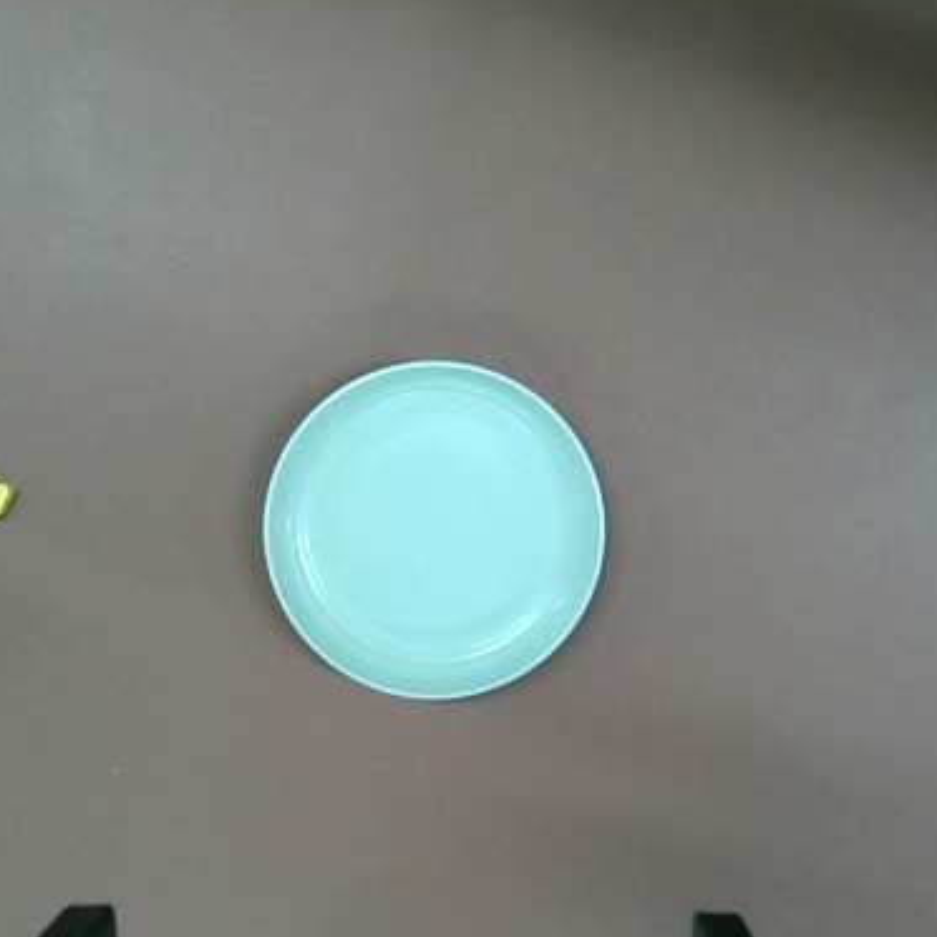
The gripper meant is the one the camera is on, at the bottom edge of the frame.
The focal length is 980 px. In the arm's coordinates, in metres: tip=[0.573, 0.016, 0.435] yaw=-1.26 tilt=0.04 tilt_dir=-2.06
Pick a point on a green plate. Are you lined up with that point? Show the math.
Green plate: pixel (434, 532)
Spot straight below the gripper: (432, 573)
Gap right in the picture ≈ 0.002 m
Gap up in the picture ≈ 0.025 m
Picture right, in the arm's axes = (cos(yaw), sin(yaw)) = (cos(-1.26), sin(-1.26)) = (0.306, -0.952)
Picture up, in the arm's axes = (-sin(yaw), cos(yaw)) = (0.952, 0.306)
Move = gap right · picture right + gap up · picture up = 0.002 · (0.306, -0.952) + 0.025 · (0.952, 0.306) = (0.024, 0.006) m
Goal = tip + move = (0.573, 0.016) + (0.024, 0.006) = (0.597, 0.022) m
Length of the move = √(0.024² + 0.006²) = 0.025 m
Lined up (within 0.02 m)? 0.025 ≥ 0.02, so no
